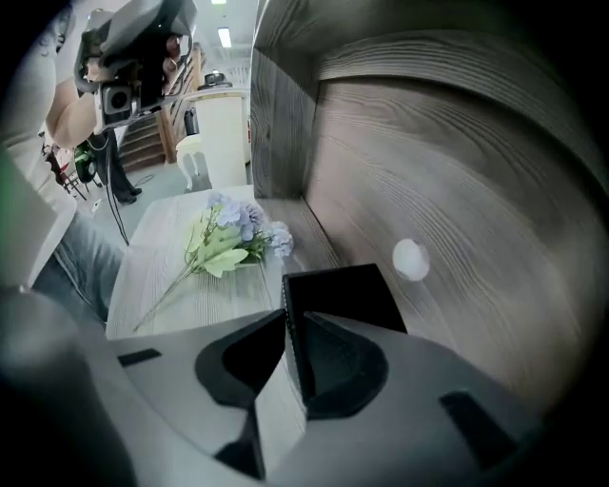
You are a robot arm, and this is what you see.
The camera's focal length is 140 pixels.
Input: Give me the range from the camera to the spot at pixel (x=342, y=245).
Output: Depth: 10.5 in.
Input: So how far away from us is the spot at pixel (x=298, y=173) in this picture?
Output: Maybe 13.3 in.
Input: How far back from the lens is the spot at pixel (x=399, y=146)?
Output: Around 4.7 in.
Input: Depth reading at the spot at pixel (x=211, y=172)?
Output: I'd estimate 36.1 in.
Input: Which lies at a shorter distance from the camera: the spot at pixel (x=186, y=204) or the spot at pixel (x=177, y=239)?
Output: The spot at pixel (x=177, y=239) is closer to the camera.
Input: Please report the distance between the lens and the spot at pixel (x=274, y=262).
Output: Depth: 9.7 in.
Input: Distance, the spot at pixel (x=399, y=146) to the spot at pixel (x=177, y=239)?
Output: Just about 15.6 in.
